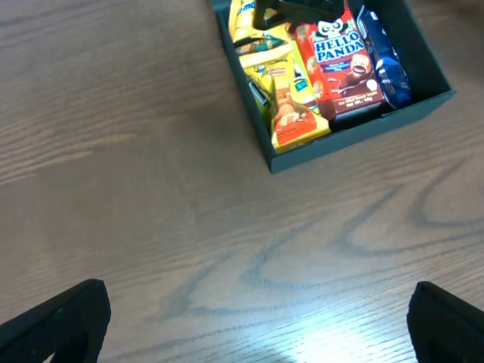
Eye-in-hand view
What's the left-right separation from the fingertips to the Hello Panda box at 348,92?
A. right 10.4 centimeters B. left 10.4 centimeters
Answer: A. right 10.4 centimeters
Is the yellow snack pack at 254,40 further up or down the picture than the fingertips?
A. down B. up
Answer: B. up
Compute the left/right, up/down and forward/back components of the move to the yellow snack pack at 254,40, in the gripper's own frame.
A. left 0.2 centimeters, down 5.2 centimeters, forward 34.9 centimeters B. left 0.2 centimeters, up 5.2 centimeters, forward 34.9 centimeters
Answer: B. left 0.2 centimeters, up 5.2 centimeters, forward 34.9 centimeters
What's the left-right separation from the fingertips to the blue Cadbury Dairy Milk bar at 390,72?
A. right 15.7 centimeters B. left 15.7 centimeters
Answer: A. right 15.7 centimeters
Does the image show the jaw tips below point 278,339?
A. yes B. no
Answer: B. no
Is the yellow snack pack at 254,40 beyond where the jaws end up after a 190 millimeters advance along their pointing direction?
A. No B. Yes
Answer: B. Yes
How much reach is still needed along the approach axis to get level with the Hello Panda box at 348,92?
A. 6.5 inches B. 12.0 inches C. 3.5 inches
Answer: B. 12.0 inches
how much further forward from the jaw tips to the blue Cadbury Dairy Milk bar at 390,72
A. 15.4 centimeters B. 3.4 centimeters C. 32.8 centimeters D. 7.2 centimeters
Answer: C. 32.8 centimeters
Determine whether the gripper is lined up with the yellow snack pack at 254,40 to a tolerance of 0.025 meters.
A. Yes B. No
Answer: B. No
